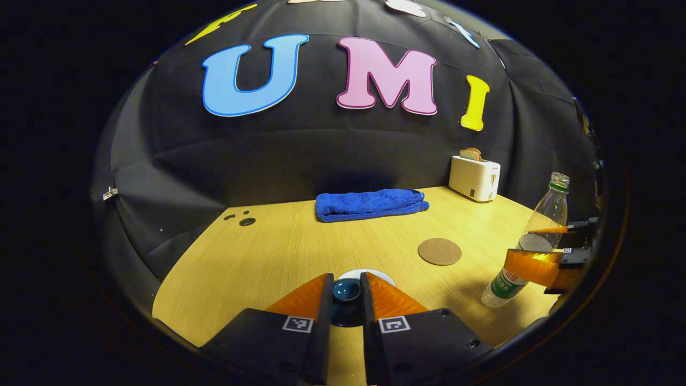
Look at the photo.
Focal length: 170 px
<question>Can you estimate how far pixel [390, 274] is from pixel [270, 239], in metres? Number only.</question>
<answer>0.295</answer>
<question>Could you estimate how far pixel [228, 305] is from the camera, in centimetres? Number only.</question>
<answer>17.9</answer>
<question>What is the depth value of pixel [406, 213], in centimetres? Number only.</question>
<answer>49.2</answer>
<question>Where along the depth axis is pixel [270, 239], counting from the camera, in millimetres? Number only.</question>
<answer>393</answer>
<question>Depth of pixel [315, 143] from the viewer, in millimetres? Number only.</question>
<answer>496</answer>
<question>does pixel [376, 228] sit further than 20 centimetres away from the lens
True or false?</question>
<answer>True.</answer>
